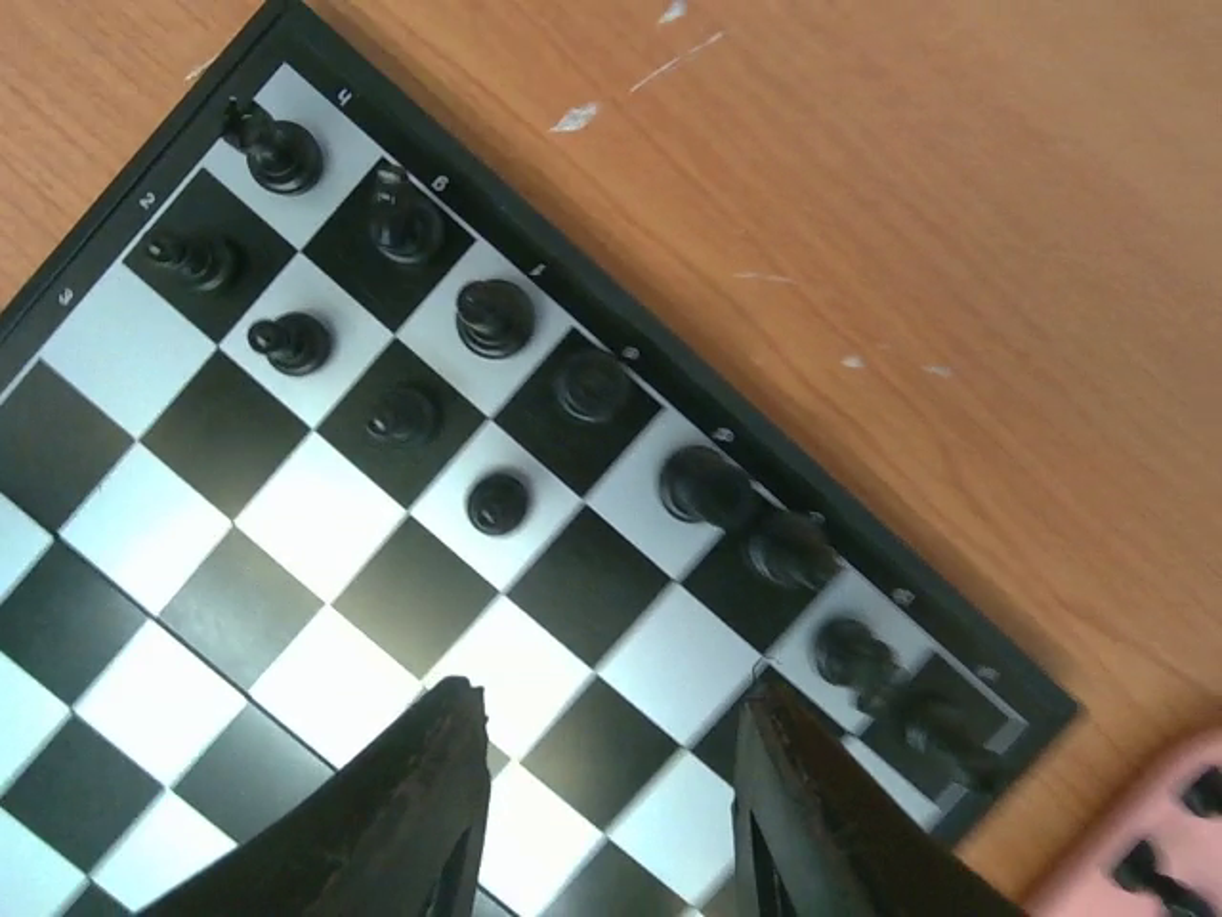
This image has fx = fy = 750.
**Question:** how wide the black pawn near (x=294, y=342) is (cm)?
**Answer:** 1.4 centimetres

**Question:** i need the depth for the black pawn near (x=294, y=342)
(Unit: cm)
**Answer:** 17.3 centimetres

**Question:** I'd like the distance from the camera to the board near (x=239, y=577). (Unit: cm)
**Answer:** 18.8 centimetres

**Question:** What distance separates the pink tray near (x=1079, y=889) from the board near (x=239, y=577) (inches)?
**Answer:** 9.9 inches

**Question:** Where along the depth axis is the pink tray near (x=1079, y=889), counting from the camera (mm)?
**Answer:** 215 millimetres

